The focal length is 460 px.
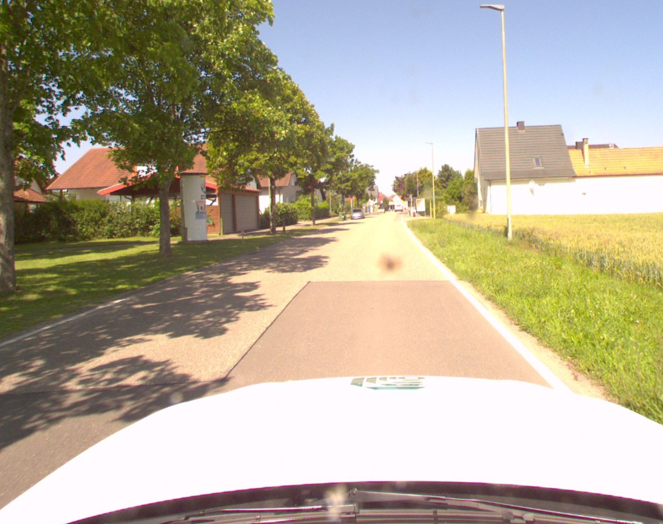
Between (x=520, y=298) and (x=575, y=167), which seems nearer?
(x=520, y=298)

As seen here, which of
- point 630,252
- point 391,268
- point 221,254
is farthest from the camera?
point 221,254

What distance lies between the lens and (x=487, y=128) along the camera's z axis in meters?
48.1

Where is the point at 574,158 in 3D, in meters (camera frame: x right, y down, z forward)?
(25.88, -10.69, 44.83)

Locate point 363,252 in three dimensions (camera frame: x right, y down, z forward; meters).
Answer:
(1.16, -0.35, 15.30)

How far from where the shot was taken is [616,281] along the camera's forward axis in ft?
25.1

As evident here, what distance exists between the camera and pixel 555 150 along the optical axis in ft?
149

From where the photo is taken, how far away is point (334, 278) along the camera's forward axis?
984cm

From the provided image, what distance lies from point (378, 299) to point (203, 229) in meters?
16.3

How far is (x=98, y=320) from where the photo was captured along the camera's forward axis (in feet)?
23.7

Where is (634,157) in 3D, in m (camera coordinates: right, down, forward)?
(31.89, -10.70, 43.65)

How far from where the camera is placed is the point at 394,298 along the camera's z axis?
7.58 metres

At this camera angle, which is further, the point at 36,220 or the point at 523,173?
the point at 523,173

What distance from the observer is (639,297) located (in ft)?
20.6

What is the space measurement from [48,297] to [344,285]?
5.61 meters

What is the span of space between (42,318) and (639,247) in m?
10.7

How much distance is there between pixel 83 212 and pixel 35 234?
2539mm

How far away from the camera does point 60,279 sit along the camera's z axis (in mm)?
11755

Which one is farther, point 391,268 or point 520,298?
point 391,268

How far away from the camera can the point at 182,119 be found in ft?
52.8

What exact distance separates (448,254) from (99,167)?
137 ft

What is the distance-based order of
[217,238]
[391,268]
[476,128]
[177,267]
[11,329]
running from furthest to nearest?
[476,128]
[217,238]
[177,267]
[391,268]
[11,329]

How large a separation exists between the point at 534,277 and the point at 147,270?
1003 centimetres
